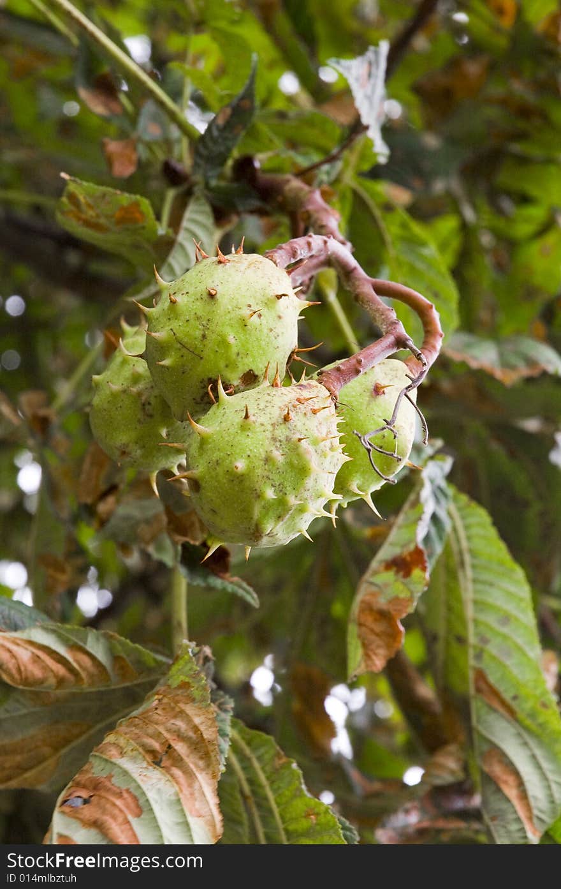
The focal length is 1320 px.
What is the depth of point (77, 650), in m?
0.483
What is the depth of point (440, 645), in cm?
59.6
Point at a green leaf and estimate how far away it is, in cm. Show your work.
Location: (398, 572)
Endpoints: (352, 678), (448, 457)
Span in the image = √((448 − 352)² + (678 − 457)²) = 241 px
Real span ≈ 9.1 cm
Distance from the camera = focal length × real span / span in the image = 1320 × 9.1 / 241 = 49.8 cm
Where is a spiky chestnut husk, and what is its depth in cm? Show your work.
Location: (264, 464)
Endpoints: (215, 545), (316, 382)
Span in the image = √((316 − 215)² + (545 − 382)²) = 192 px
Real span ≈ 5.5 cm
Distance from the camera = focal length × real span / span in the image = 1320 × 5.5 / 192 = 37.8 cm
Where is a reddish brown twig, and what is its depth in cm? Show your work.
Location: (379, 313)
Endpoints: (317, 235), (427, 439)
Span in the image = √((427 − 317)² + (439 − 235)²) = 232 px
Real span ≈ 7.5 cm
Distance from the camera = focal length × real span / span in the image = 1320 × 7.5 / 232 = 42.7 cm
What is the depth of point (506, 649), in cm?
57.2
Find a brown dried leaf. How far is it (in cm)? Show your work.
Location: (151, 771)
Endpoints: (96, 841), (210, 694)
Span in the image = √((210 − 96)² + (841 − 694)²) = 186 px
Real span ≈ 6.1 cm
Distance from the camera = focal length × real span / span in the image = 1320 × 6.1 / 186 = 43.3 cm
